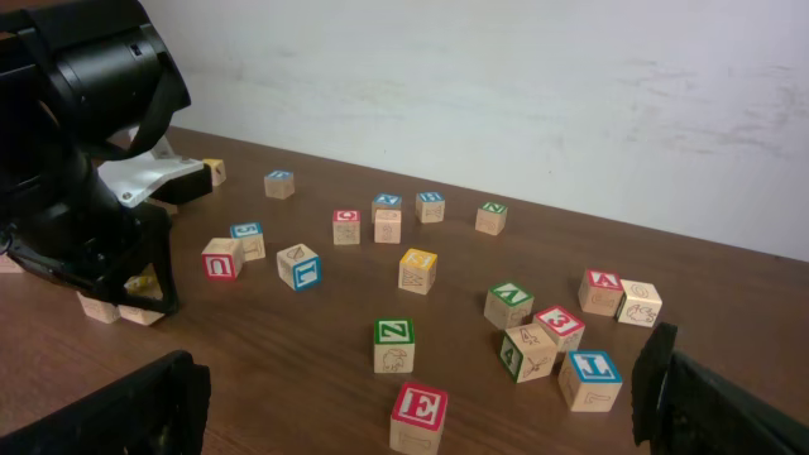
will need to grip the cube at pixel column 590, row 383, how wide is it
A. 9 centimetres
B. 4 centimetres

B

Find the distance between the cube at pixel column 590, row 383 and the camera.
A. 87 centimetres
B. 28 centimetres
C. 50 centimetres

B

